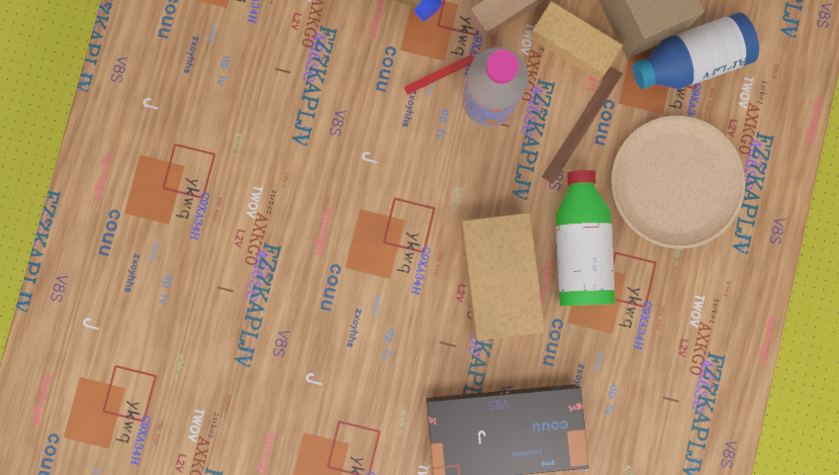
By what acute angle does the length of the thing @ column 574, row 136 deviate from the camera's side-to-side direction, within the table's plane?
approx. 57 deg
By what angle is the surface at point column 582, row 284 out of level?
approx. 19 deg
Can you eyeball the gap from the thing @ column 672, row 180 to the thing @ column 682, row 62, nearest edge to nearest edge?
approx. 1.1 inches
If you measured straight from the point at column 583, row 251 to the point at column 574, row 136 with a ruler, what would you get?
approx. 5.6 inches
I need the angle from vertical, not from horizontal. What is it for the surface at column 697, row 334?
approx. 90 deg
